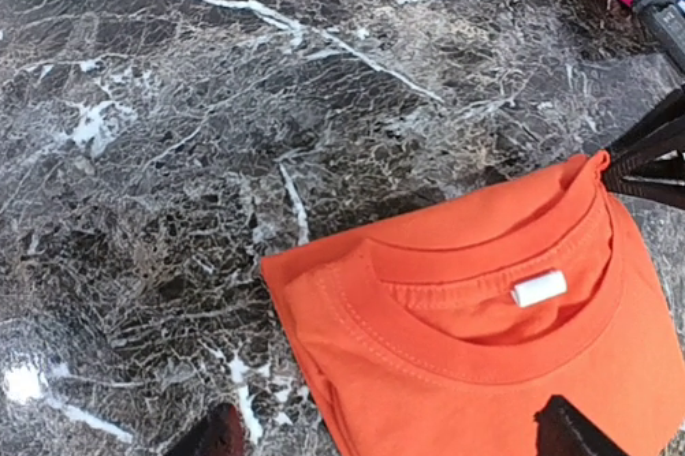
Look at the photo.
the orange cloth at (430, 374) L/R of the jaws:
Right.
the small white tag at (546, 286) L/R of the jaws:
Right.
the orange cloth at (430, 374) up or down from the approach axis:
Down.
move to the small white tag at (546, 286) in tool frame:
Right by 0.079 m, down by 0.051 m and forward by 0.116 m.
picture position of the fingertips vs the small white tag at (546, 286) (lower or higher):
Lower.
